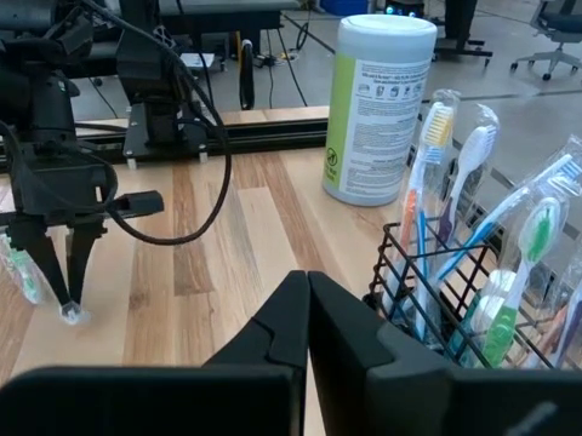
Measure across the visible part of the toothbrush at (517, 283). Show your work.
True span ≈ 10.7 cm
Opposite edges: (485, 358), (554, 198)
Span in the image = √((554 - 485)² + (358 - 198)²) = 174 px
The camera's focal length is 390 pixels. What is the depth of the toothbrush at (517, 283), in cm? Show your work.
Depth = focal length · true span / span in the image = 390 · 10.7 / 174 = 24.0 cm
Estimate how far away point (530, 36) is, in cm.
485.3
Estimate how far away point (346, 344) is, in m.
0.066
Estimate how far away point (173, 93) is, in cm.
56.0
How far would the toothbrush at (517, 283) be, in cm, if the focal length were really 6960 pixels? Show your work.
Depth = focal length · true span / span in the image = 6960 · 10.7 / 174 = 428.0 cm
